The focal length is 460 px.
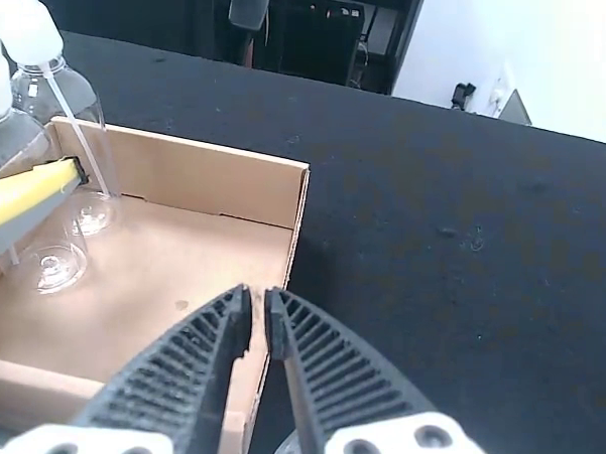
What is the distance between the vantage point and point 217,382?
0.10m

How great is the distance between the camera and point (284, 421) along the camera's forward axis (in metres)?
0.21

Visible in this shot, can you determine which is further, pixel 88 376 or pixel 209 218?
pixel 209 218

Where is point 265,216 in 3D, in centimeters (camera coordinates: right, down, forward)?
(-2.3, -0.6, 28.2)

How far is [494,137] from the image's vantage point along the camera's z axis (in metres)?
0.40

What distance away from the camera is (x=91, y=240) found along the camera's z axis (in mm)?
262

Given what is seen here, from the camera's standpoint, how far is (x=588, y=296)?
0.29m

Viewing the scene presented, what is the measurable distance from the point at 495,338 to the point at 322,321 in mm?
178

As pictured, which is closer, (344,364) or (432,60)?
(344,364)

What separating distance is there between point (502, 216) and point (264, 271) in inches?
7.11

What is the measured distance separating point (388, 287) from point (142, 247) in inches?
5.76

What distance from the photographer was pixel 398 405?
3.57 inches

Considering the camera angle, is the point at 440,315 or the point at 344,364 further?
the point at 440,315

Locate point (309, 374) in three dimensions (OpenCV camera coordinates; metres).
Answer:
(0.001, 0.032, 0.100)

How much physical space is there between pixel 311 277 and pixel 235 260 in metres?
0.05

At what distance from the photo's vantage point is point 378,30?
1754 mm

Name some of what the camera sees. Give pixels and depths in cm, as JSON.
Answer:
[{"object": "box floor", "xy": [155, 274], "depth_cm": 25.3}]

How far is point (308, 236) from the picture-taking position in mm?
291
